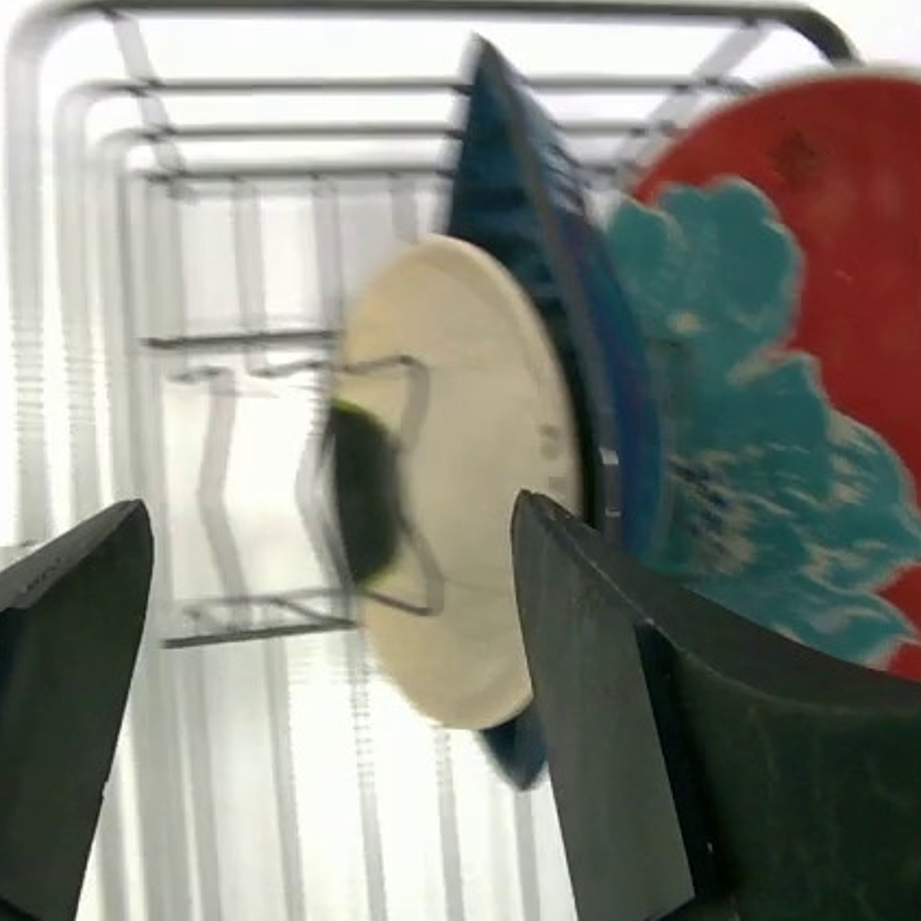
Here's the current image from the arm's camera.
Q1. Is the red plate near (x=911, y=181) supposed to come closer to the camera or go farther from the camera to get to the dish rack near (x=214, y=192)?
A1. farther

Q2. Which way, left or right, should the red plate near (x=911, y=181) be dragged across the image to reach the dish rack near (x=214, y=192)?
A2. left

